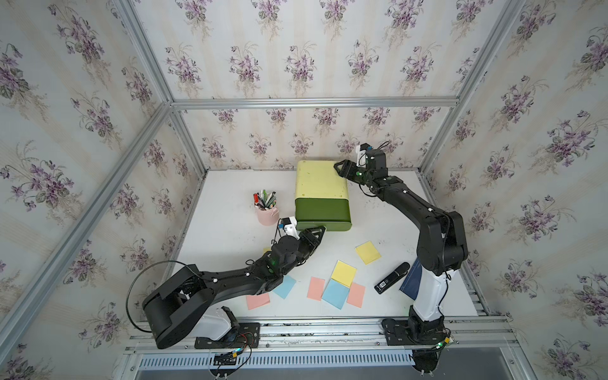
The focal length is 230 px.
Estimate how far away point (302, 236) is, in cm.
71.8
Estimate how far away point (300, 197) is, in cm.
84.1
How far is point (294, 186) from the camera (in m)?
0.887
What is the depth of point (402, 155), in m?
1.225
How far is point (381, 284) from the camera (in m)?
0.821
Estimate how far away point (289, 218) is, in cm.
77.7
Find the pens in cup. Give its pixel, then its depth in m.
(262, 200), 0.981 m
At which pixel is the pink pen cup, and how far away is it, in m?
(269, 217), 0.962 m
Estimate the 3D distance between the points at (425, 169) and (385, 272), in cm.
65.4
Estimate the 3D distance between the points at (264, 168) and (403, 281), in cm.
84.5
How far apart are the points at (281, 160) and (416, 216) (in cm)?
80.5
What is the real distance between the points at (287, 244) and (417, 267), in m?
0.566
